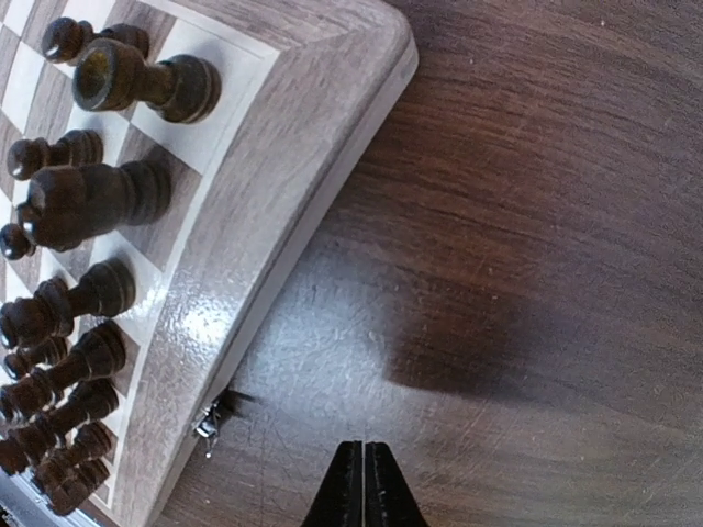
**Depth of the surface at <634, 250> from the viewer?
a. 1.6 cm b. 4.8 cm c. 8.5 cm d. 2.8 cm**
c

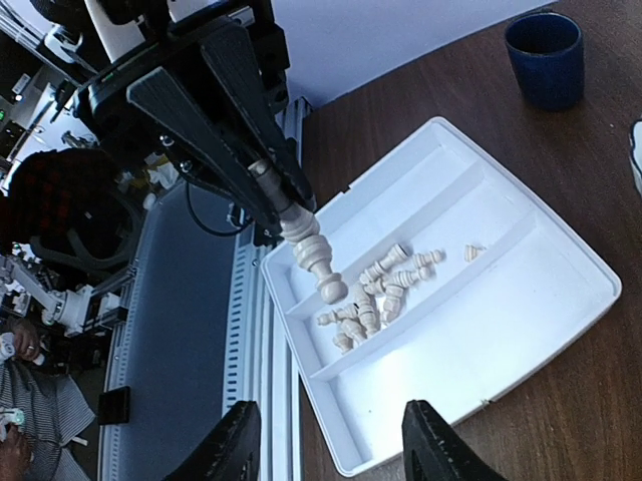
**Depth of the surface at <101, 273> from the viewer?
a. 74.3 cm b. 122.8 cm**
b

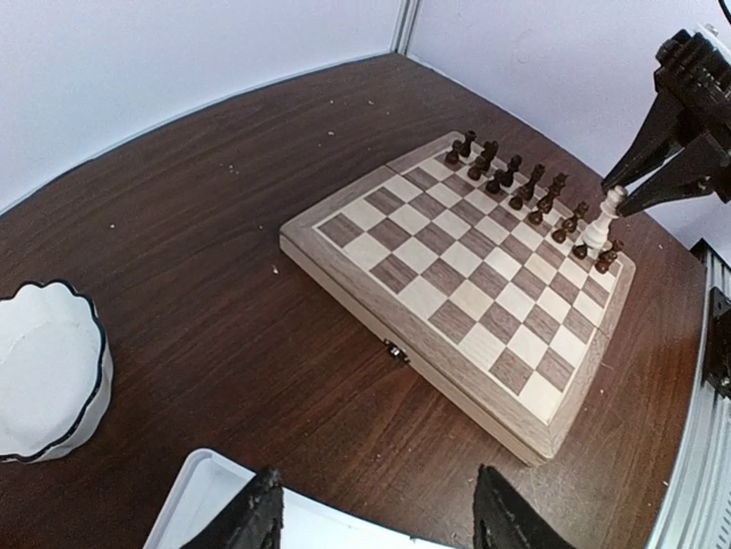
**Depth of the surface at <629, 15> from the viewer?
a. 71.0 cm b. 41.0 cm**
b

